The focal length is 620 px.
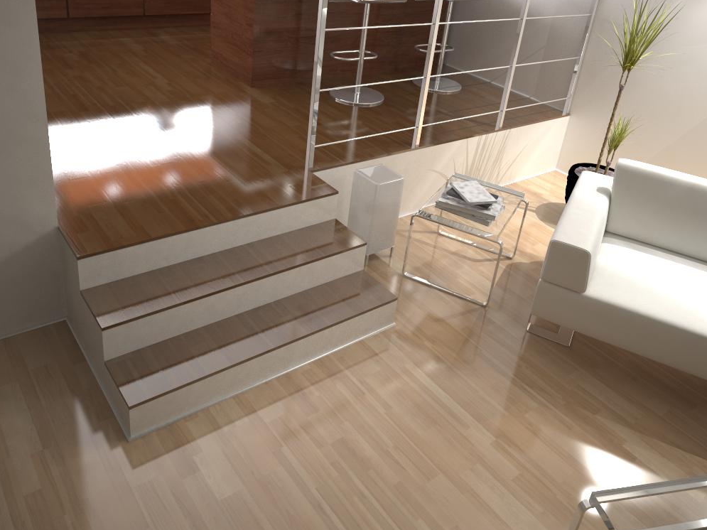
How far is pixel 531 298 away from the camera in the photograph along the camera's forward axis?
3.23m

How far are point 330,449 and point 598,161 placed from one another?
2480 millimetres

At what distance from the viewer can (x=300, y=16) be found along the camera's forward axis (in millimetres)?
4090

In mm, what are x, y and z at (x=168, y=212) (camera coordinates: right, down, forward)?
(-791, -223, 2657)

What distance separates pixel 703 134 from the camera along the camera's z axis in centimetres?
375

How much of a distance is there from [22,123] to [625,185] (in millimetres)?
2614

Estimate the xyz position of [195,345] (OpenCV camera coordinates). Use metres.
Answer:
(-0.60, 0.30, 2.45)

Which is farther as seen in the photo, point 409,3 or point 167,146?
point 409,3

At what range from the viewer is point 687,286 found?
2711mm

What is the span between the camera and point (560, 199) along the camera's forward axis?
4234 millimetres

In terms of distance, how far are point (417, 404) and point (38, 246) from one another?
161 cm

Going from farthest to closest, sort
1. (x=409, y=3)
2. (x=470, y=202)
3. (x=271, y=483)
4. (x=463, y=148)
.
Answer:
(x=409, y=3) > (x=463, y=148) > (x=470, y=202) > (x=271, y=483)

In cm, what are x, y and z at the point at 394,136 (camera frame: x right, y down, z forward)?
(25, -77, 368)

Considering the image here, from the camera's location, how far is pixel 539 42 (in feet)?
14.6

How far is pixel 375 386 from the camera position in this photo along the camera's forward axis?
2.60 metres

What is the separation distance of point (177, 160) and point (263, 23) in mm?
1402

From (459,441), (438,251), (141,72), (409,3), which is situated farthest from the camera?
(409,3)

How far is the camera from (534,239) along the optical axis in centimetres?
374

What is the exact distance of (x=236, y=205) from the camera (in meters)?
2.77

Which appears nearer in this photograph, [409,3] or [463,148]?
[463,148]

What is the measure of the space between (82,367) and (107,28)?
3.57 m

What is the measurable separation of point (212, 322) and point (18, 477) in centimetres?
81

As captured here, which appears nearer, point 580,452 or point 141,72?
point 580,452
